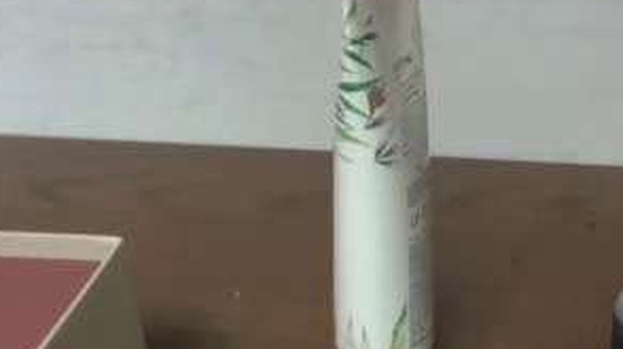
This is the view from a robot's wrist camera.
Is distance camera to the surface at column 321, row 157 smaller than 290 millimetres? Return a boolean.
False
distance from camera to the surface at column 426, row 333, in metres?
Approximately 0.320 metres.
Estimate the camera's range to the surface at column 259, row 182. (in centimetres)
Approximately 57.0 centimetres.
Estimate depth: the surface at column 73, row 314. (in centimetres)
Approximately 26.7 centimetres.
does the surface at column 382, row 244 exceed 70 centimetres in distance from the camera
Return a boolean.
False
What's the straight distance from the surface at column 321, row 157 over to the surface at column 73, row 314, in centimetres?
Approximately 36.7 centimetres.
